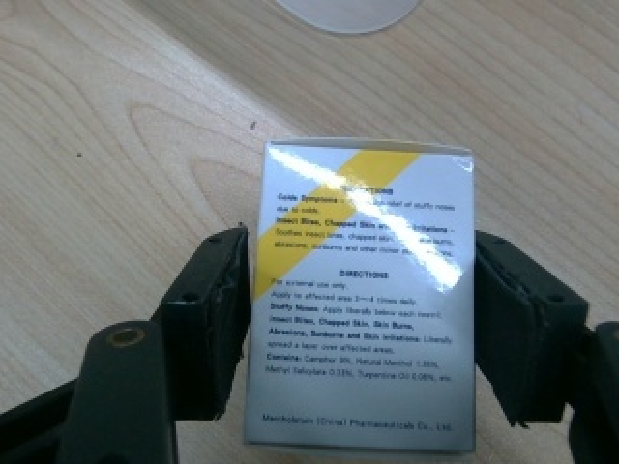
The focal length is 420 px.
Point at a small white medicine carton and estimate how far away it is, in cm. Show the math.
Pixel: (360, 298)
Endpoints: (254, 290), (473, 298)
Size in pixels = √((473 - 254)² + (298 - 290)²) = 219 px
Real size ≈ 4.3 cm
Distance from the camera = focal length × real size / size in pixels = 420 × 4.3 / 219 = 8.2 cm
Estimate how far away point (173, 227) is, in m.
0.132
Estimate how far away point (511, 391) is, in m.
0.075
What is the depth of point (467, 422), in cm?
7.9
